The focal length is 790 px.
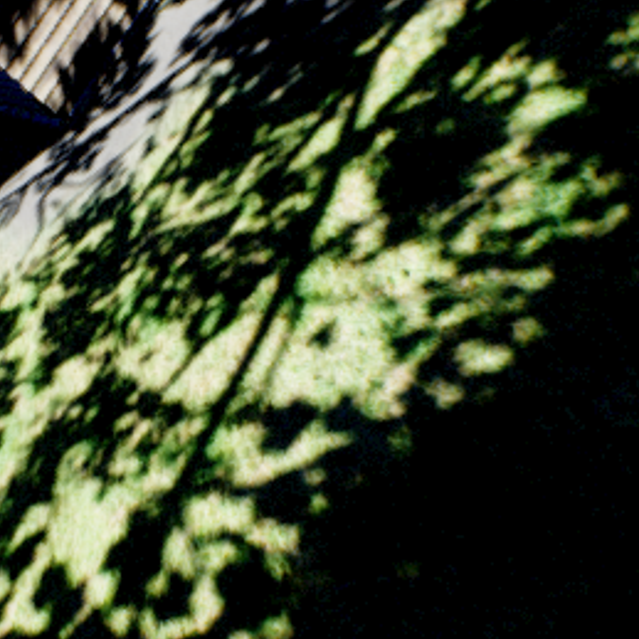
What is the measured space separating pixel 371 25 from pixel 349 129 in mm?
1276

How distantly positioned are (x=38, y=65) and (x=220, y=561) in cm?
747

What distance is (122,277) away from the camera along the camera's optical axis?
325 inches

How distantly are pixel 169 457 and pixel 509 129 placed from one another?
366 cm

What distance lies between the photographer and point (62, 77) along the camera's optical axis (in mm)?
10428

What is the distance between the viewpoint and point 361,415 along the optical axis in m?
5.74

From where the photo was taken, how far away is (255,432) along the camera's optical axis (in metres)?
6.18

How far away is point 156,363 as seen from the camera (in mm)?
7229

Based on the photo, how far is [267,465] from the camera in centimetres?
596

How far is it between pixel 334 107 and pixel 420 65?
2.78 ft

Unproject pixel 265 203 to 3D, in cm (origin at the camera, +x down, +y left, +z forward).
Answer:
(-109, 53, 750)

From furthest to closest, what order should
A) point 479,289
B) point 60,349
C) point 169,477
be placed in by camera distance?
point 60,349 → point 169,477 → point 479,289

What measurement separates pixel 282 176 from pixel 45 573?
4.24m

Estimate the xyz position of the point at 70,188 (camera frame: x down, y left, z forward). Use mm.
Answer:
(-1722, 3242, 9935)

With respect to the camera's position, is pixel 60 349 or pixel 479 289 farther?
pixel 60 349

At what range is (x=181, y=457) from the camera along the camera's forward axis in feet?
21.2

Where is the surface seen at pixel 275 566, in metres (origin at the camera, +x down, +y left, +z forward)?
(1.70, 0.32, 5.49)

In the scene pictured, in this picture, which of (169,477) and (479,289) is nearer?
(479,289)

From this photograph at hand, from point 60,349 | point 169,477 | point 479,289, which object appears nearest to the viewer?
point 479,289

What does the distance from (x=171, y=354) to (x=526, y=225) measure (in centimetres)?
318

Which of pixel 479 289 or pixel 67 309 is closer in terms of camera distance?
pixel 479 289

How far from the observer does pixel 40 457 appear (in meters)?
7.51

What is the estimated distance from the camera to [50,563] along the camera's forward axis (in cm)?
669
